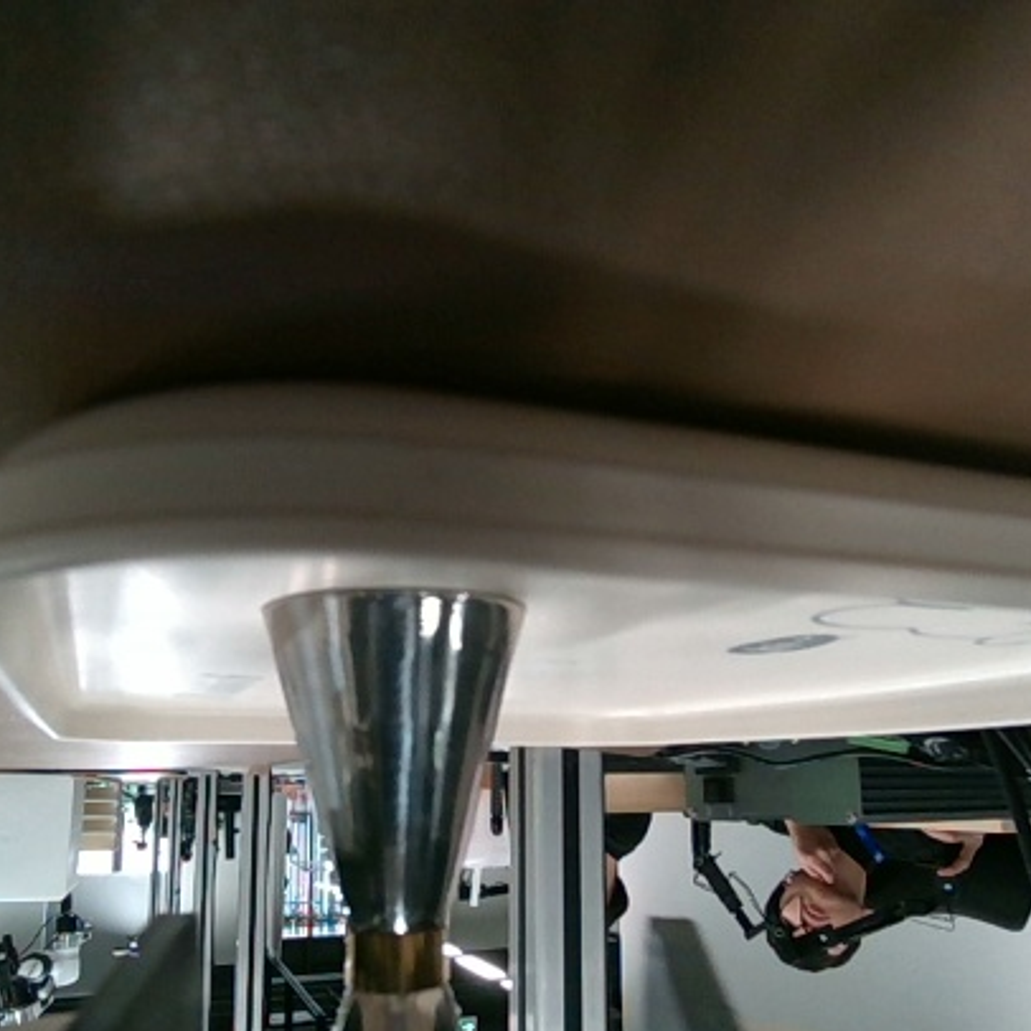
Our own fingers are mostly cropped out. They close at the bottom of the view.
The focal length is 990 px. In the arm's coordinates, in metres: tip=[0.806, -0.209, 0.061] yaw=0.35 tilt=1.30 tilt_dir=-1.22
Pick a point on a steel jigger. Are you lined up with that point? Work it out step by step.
Steel jigger: at (392, 674)
Spot straight below the gripper: (415, 622)
Offset right in the picture: about 0.000 m
Offset up in the picture: about 0.051 m, after correcting for the viewing angle (in raw pixels, the point is below the landing spot)
Picture right, in the arm's axes = (cos(yaw), sin(yaw)) = (cos(0.35), sin(0.35)) = (0.939, 0.343)
Picture up, in the arm's axes = (-sin(yaw), cos(yaw)) = (-0.343, 0.939)
Move = offset right * picture right + offset up * picture up = 0.000 * (0.939, 0.343) + 0.051 * (-0.343, 0.939) = (-0.017, 0.048) m
Goal = tip + move = (0.806, -0.209) + (-0.017, 0.048) = (0.789, -0.161) m
Length of the move = sqrt((-0.017)^2 + 0.048^2) = 0.051 m
Lined up (within 0.02 m)? 0.051 >= 0.02, so no
